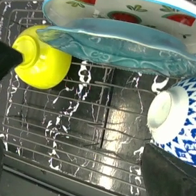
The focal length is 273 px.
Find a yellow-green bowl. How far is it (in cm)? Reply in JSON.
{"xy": [46, 62], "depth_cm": 43.2}
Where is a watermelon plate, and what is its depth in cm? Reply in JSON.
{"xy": [126, 8], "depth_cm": 29.1}
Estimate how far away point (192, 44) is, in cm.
33.5
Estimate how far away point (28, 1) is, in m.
0.538
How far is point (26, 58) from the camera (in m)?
0.433
